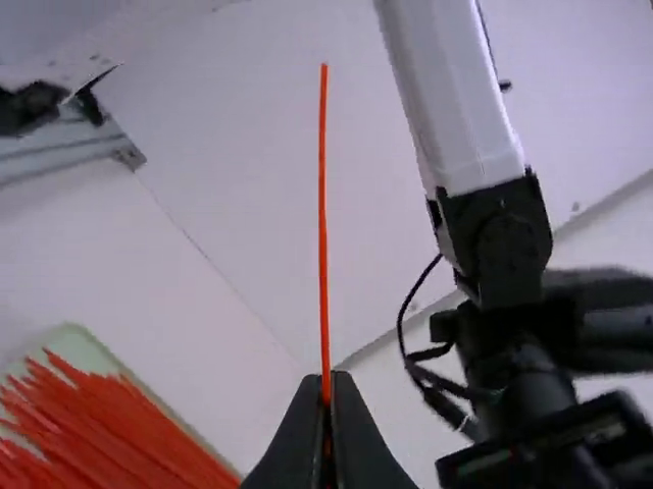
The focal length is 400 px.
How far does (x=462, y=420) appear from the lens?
28.1 cm

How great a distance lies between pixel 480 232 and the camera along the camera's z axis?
0.240 m

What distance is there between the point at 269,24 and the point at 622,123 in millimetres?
719

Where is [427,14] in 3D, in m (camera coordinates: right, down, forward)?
(0.057, -0.134, 0.227)

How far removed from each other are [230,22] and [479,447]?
74.8cm

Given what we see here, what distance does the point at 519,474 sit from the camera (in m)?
0.183

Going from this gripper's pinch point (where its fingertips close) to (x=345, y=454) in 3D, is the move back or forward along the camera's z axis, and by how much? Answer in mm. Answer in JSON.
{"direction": "back", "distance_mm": 36}

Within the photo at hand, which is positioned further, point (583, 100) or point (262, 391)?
point (583, 100)

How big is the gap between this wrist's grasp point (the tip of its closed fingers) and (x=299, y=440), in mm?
33

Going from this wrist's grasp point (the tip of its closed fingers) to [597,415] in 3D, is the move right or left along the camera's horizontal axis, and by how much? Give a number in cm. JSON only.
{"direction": "right", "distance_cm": 12.1}

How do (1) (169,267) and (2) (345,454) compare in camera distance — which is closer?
(2) (345,454)

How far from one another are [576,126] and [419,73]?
2.405ft

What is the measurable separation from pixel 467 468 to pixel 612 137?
86.4cm

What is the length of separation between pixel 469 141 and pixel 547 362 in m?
0.136

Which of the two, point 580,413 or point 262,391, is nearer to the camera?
point 580,413

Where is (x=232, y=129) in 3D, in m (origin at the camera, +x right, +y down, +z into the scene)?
(-0.182, -0.227, 0.760)

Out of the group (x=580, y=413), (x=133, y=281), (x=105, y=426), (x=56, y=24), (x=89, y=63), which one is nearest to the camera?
(x=580, y=413)

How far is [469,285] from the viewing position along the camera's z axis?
263 millimetres

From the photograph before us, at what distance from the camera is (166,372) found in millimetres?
532

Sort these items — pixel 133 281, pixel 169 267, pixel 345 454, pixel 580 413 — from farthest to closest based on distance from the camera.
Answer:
pixel 169 267 > pixel 133 281 > pixel 580 413 > pixel 345 454

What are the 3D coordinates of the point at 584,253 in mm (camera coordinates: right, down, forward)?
(519, 8, 804)

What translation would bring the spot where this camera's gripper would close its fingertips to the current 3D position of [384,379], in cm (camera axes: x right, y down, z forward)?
(12.0, 24.6, 76.4)

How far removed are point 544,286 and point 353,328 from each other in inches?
27.41

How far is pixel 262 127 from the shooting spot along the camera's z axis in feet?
2.503

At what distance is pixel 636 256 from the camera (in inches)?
28.74

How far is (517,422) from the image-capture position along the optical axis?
0.670 feet

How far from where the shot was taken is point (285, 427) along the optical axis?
0.067 m
